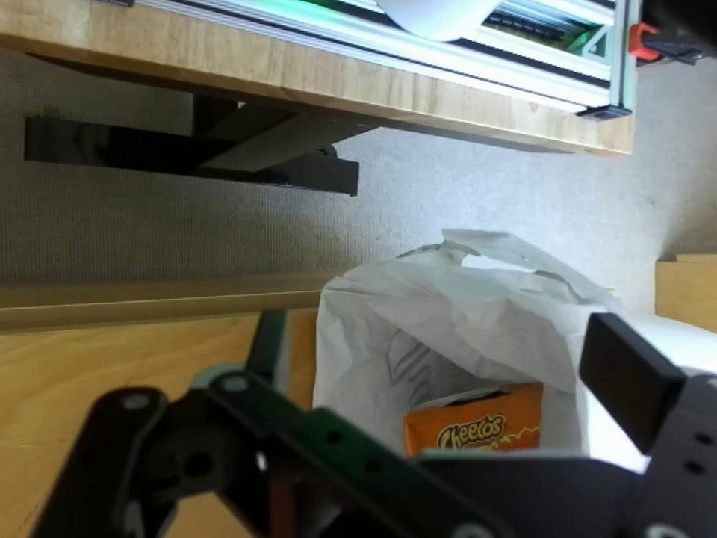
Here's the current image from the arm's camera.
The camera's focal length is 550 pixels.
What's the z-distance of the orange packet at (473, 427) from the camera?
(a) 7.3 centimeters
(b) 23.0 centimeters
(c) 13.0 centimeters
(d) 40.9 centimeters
d
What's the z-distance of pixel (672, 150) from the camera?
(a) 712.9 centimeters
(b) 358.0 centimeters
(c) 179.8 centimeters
c
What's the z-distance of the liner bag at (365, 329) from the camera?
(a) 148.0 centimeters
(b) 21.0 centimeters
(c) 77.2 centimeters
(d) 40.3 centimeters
d
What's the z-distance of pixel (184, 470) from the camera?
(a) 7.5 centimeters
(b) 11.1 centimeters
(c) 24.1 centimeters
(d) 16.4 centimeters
b
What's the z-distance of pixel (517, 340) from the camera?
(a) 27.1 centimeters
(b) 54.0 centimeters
a
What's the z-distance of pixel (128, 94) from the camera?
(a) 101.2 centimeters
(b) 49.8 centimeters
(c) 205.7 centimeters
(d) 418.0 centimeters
a
